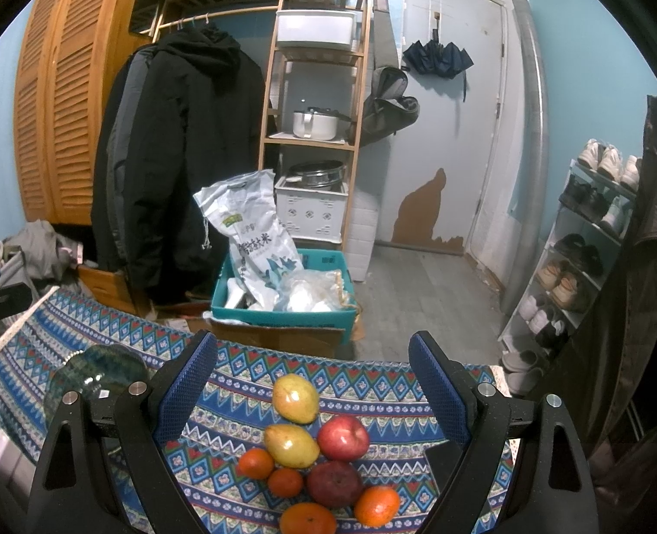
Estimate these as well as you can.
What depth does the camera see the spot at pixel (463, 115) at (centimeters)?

About 129.4 centimeters from the camera.

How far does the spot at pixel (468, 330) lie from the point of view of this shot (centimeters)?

I'd estimate 112.7 centimeters.

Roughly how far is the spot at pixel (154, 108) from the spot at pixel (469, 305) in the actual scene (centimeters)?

Best guess: 156.2 centimeters.

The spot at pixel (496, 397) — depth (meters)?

0.068 meters.

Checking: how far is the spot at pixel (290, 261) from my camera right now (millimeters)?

Estimated at 747 millimeters.

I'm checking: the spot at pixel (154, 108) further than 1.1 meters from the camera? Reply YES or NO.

NO

